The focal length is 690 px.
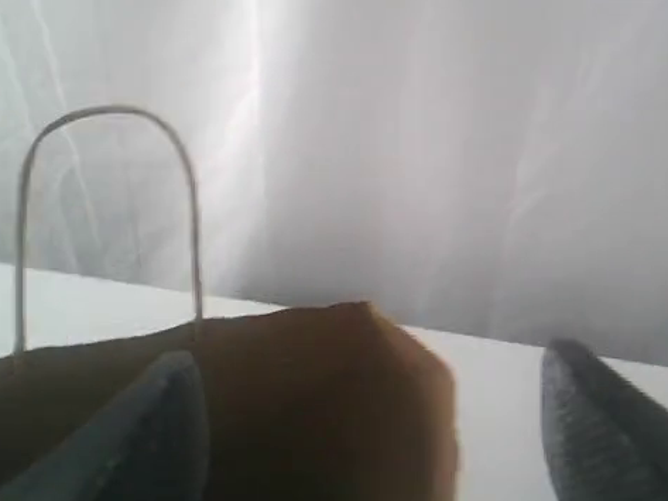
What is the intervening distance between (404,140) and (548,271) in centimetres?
20.5

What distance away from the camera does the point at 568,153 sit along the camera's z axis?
1.996 ft

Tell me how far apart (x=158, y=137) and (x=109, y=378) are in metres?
0.457

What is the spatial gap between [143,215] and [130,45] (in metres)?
0.205

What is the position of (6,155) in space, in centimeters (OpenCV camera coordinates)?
(-36.6, -10.7, 79.4)

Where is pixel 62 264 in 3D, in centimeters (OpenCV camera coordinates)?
(-33.5, 1.7, 88.1)

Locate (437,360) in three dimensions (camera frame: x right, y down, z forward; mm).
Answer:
(43, 46, 293)

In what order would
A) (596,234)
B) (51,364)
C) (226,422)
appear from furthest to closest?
1. (596,234)
2. (226,422)
3. (51,364)

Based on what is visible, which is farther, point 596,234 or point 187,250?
point 187,250

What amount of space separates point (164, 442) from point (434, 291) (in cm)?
66.7

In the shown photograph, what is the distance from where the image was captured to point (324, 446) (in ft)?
1.223

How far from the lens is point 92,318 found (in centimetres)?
69.4

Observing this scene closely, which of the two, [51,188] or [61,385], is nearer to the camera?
[61,385]

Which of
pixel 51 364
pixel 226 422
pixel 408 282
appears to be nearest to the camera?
pixel 51 364

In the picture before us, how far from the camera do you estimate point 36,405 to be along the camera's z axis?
0.302 meters

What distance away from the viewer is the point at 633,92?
560mm

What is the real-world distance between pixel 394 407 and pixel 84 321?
1.495ft

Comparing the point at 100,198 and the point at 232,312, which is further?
the point at 100,198

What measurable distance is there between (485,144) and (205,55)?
0.883ft

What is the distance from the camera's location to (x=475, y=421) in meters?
0.603

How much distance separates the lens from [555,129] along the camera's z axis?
59.6cm

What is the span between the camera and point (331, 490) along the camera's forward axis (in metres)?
0.389

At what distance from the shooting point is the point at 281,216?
731mm
